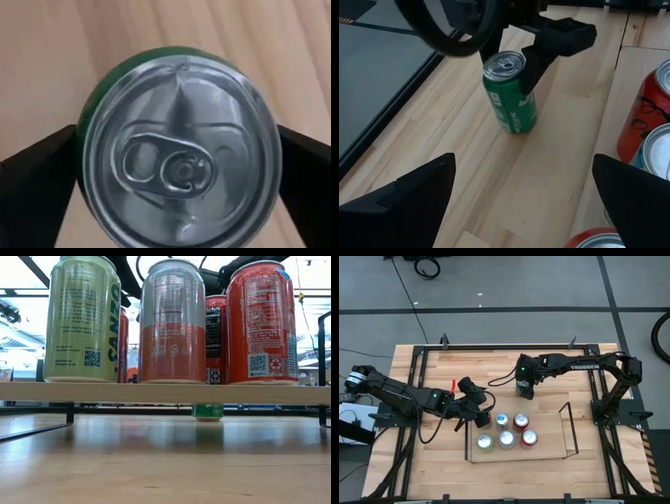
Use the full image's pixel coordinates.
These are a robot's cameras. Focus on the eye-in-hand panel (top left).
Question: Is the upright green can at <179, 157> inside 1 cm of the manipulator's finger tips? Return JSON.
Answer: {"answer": false}

